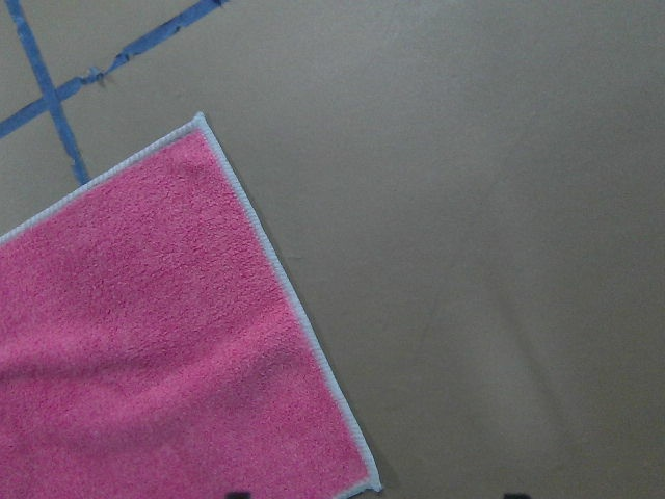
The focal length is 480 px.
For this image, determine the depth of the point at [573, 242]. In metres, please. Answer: About 0.256m.
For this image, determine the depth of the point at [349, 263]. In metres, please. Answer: About 0.278m.
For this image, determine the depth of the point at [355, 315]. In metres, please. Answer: About 0.276m.
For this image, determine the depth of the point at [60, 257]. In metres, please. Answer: About 0.312m.
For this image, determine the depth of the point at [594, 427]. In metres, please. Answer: About 0.251m.
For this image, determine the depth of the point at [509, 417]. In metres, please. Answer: About 0.258m.
